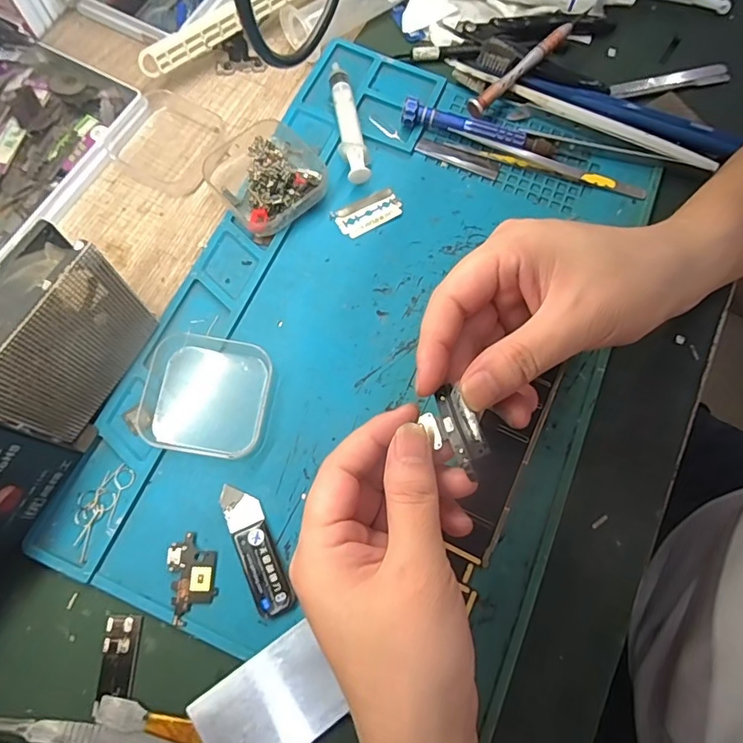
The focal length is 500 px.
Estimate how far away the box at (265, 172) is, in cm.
31.4
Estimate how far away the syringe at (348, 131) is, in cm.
32.9
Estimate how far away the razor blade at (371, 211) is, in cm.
31.9
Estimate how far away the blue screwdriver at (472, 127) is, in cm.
33.0
